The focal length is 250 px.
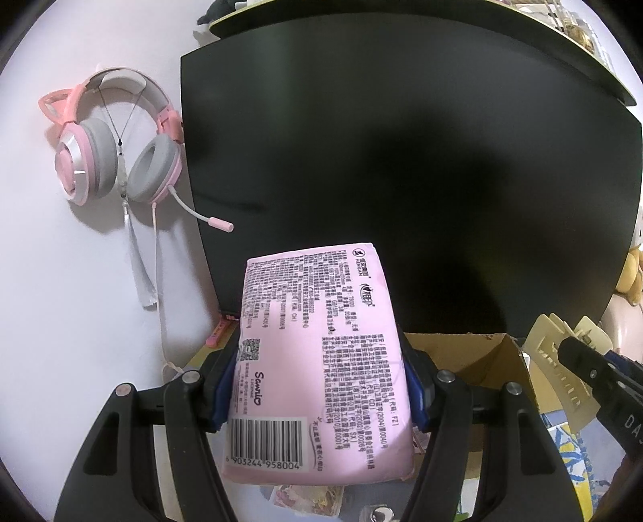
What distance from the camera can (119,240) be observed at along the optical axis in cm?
26.9

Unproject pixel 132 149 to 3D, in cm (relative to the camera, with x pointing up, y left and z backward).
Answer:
(16.8, 27.4, -26.0)

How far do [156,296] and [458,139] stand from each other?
417 mm

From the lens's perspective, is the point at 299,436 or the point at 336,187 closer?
the point at 299,436

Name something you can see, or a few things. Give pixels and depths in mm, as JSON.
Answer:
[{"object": "barcode", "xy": [267, 443], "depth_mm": 63}]

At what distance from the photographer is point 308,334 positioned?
3.55 inches

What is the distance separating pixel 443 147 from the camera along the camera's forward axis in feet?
0.583

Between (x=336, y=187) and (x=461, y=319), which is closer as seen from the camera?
(x=336, y=187)

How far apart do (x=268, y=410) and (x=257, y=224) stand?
0.214 m

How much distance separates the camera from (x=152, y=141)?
0.256 m

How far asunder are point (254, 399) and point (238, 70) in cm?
26.7

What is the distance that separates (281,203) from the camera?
0.241 meters

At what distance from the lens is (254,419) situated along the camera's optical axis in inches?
2.74

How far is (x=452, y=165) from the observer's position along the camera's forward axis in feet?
0.599

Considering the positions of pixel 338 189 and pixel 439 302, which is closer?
pixel 338 189

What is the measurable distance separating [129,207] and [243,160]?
21.0cm

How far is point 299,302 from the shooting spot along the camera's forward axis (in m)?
0.101

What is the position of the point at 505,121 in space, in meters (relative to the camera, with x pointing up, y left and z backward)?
(0.127, -0.167, -0.146)
